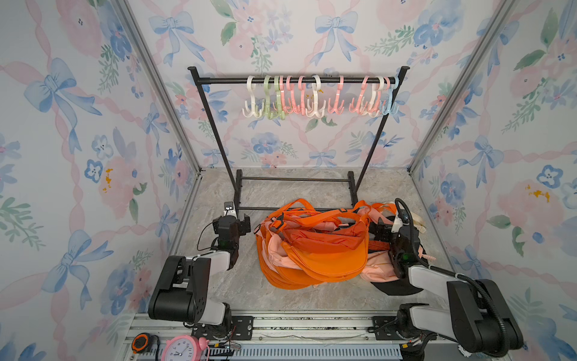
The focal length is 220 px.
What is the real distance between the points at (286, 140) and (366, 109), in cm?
47.5
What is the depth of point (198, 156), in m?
1.213
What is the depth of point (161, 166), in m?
0.945
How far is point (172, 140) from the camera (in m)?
1.047
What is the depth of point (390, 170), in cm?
123.5
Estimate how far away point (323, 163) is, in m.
1.258
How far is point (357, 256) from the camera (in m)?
0.728
